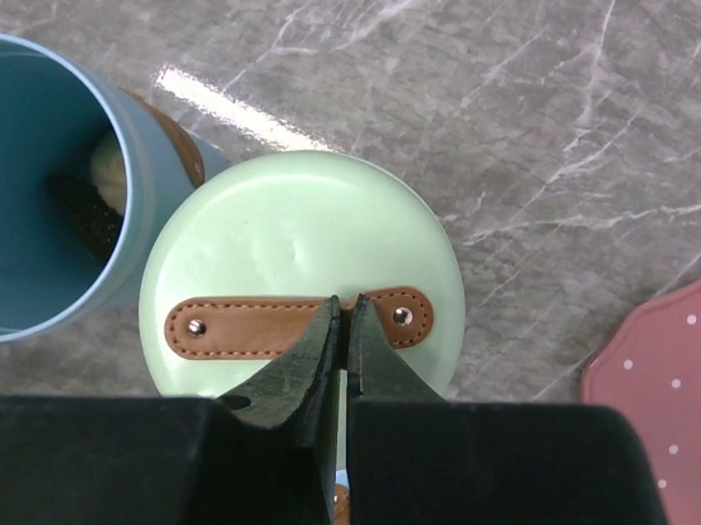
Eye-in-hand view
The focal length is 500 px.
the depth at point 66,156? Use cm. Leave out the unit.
27.9
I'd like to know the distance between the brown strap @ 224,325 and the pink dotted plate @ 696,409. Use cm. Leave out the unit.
32.7
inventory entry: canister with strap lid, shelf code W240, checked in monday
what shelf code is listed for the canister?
it's W240
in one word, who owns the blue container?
can't tell, a photo doesn't show who owns it
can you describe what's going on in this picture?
a dark gripper is reaching over a pale green round lid with a brown stitched strap held on by two rivets. an open blue container with a couple of things inside sits to the left, and part of a pink item with white dots shows on the right. it's all on a grey marbled surface.
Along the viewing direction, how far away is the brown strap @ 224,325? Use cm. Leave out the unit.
15.4
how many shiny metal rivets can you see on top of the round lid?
two rivets
